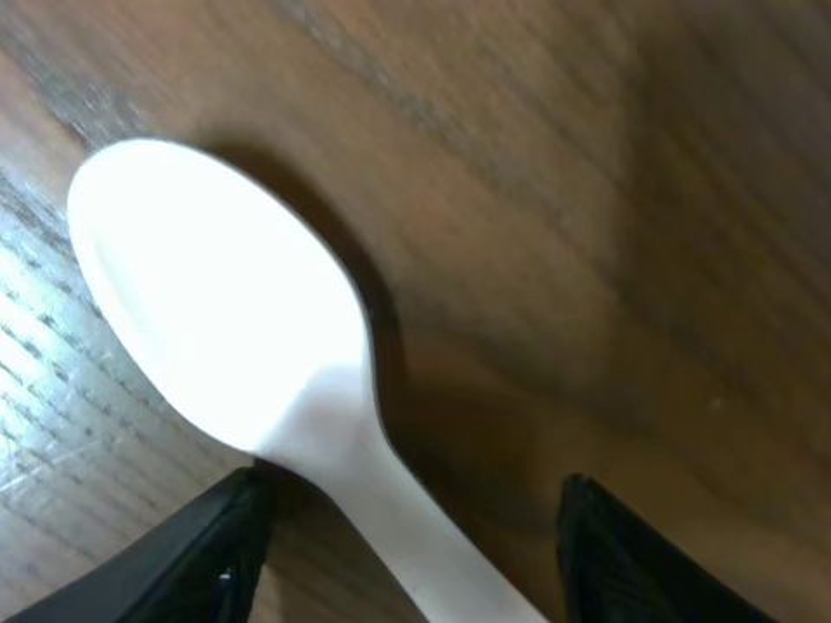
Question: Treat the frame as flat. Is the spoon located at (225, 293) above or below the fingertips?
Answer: above

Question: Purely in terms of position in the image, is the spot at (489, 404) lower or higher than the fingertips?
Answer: higher

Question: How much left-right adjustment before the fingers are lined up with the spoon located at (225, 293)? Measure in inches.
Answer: 1.1 inches left

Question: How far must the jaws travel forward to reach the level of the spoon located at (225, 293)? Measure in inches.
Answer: 0.3 inches

